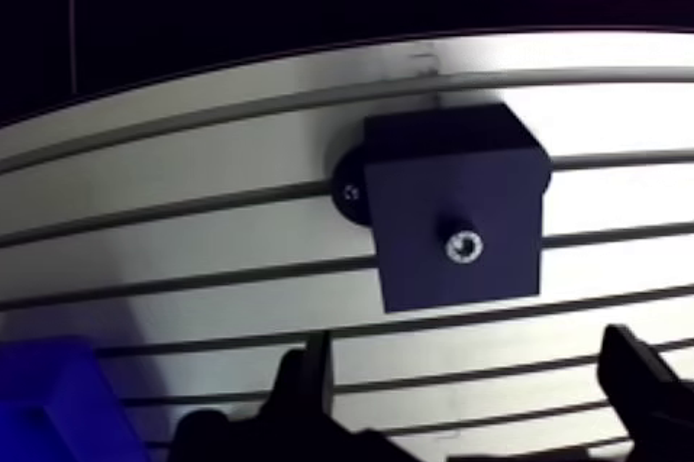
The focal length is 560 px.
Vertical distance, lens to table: 27.7 centimetres
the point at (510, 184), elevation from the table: 6.9 centimetres
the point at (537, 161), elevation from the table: 6.9 centimetres
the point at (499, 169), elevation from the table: 6.9 centimetres
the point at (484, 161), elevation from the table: 6.9 centimetres
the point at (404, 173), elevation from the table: 6.9 centimetres
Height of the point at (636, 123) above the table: 0.0 centimetres
